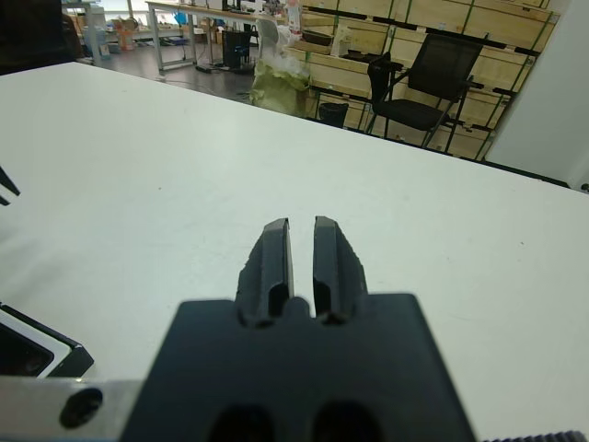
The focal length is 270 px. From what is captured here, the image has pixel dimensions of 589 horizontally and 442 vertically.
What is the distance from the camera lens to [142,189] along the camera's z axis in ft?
1.05

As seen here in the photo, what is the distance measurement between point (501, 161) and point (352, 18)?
1.81 meters

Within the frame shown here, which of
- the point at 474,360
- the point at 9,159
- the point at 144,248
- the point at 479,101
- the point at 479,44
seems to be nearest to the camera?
the point at 474,360

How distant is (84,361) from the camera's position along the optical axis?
16.3 centimetres

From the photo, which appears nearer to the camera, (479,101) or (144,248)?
(144,248)

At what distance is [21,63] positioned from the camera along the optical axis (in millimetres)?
1636

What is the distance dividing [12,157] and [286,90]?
94.78 inches

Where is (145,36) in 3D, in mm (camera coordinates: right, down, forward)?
(-2407, -3040, 4091)

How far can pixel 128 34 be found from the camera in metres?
3.90

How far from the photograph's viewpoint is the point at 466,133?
2437 mm

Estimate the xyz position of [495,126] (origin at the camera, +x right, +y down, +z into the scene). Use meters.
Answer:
(1.633, -0.934, 2.313)

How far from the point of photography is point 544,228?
14.66 inches

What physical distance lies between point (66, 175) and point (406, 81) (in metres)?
2.67

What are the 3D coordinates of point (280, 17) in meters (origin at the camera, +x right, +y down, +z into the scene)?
(-0.236, -2.168, 2.684)

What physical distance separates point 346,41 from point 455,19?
912 mm

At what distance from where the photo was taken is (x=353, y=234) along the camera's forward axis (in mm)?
307

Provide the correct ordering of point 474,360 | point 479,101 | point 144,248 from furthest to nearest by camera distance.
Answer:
point 479,101
point 144,248
point 474,360

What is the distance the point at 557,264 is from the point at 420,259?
17.4cm

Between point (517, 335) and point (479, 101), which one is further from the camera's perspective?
point (479, 101)

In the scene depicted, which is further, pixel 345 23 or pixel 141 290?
pixel 345 23

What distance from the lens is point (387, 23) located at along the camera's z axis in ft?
7.54

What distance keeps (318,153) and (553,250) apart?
0.35 meters

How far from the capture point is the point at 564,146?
2.06 m
